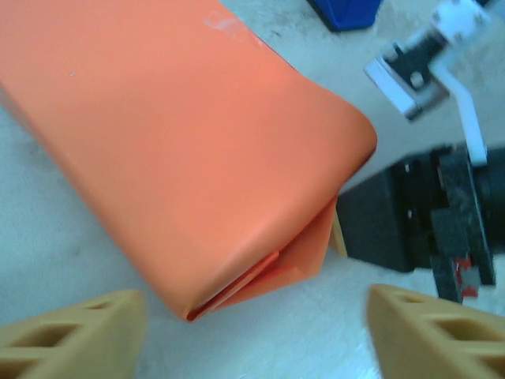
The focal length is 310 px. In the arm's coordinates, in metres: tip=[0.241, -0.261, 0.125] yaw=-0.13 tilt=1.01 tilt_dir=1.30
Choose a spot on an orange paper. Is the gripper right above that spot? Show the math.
Orange paper: pixel (209, 157)
Where the gripper would land: (208, 334)
Error right in the picture ≈ -0.015 m
Error up in the picture ≈ 0.074 m
Picture right, in the arm's axes = (cos(yaw), sin(yaw)) = (cos(-0.13), sin(-0.13)) = (0.992, -0.130)
Picture up, in the arm's axes = (-sin(yaw), cos(yaw)) = (0.130, 0.992)
Move = error right * picture right + error up * picture up = -0.015 * (0.992, -0.130) + 0.074 * (0.130, 0.992) = (-0.005, 0.075) m
Goal = tip + move = (0.241, -0.261) + (-0.005, 0.075) = (0.236, -0.186) m
Distance to move = sqrt((-0.005)^2 + 0.075^2) = 0.075 m
Lined up (within 0.02 m)? 0.075 >= 0.02, so no
